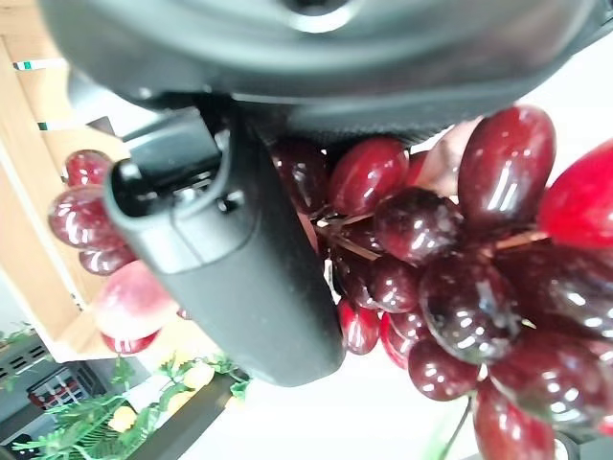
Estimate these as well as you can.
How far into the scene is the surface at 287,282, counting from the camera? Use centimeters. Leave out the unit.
7.0
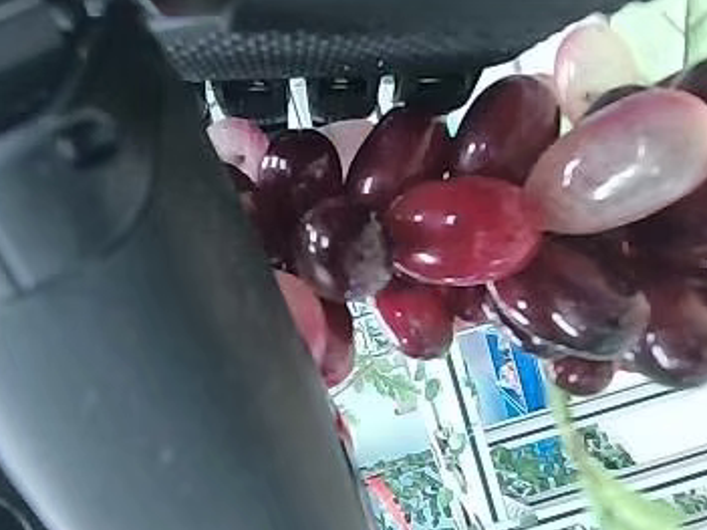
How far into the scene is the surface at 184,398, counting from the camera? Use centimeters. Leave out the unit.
6.4
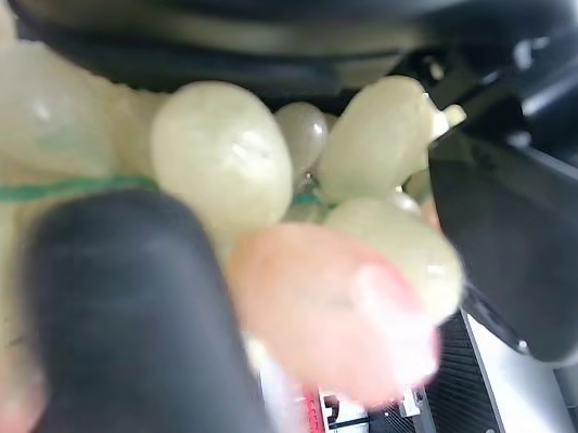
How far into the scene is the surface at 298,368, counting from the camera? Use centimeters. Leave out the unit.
6.4
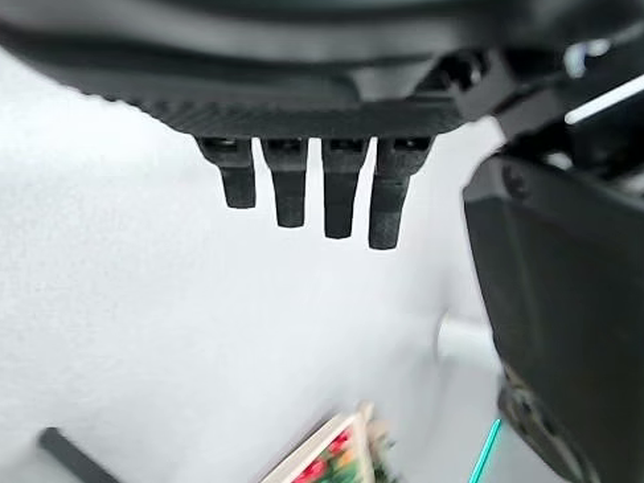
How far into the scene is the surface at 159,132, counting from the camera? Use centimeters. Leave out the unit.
69.7
